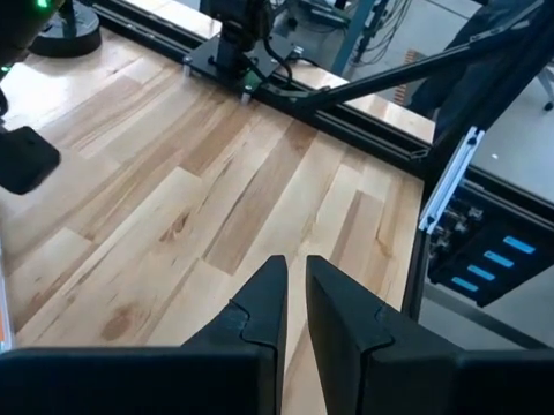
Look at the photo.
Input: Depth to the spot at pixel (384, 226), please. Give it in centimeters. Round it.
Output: 51 cm
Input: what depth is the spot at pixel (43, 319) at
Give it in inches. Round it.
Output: 12 in
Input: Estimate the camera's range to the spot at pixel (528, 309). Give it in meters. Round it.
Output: 1.80 m
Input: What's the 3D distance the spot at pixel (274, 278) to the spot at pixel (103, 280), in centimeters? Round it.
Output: 32 cm
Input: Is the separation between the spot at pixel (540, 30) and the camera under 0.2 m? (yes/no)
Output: no
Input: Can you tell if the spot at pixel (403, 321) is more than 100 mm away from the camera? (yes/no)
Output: no
